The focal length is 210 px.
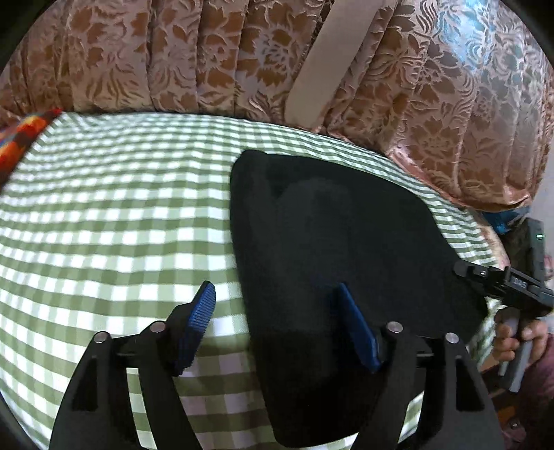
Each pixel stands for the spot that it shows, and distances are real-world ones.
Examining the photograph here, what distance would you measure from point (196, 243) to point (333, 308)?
0.422 feet

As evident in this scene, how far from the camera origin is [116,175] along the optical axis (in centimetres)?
20.9

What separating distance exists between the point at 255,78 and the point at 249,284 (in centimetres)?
39.4

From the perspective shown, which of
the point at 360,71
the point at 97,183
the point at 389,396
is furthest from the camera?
the point at 360,71

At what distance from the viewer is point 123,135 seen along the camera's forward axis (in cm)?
26.9

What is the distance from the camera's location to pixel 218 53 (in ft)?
0.883

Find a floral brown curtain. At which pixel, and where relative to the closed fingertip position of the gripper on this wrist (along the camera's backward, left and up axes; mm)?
[173,62], offset (-135, 190, 345)

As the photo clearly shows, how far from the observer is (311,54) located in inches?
11.66

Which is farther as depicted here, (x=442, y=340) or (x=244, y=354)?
(x=244, y=354)

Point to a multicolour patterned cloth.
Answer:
[24,138]

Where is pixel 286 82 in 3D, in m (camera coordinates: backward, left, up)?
(-0.360, -0.019, 0.305)

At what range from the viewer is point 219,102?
0.370 meters

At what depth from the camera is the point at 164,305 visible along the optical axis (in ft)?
0.460

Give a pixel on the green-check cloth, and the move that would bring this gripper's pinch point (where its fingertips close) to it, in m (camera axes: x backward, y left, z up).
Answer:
[121, 225], offset (-0.042, 0.155, 0.041)

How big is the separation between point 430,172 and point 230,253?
62.6 cm

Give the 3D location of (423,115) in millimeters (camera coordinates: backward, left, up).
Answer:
(-397, -379, 300)

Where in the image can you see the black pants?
(346,242)

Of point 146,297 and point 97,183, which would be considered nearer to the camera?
point 146,297

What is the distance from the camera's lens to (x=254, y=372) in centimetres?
12.7

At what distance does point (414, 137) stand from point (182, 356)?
648 mm

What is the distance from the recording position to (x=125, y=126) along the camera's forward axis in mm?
287
